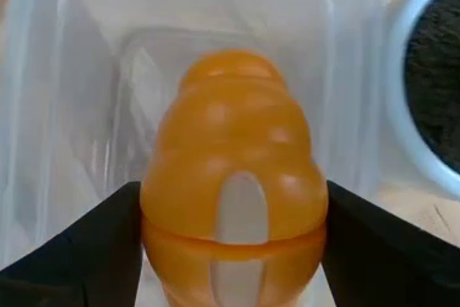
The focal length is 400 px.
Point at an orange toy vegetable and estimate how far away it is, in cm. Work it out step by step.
Pixel: (233, 186)
Edge pixels: (141, 197), (327, 197)
Size in pixels = 327 − 141 = 186 px
True size ≈ 4.0 cm
Distance = focal length × true size ÷ size in pixels = 400 × 4.0 ÷ 186 = 8.6 cm
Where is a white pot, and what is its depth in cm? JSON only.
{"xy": [414, 168], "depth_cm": 14.9}
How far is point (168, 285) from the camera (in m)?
0.089
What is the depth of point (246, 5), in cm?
21.3
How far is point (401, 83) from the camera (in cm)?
14.1
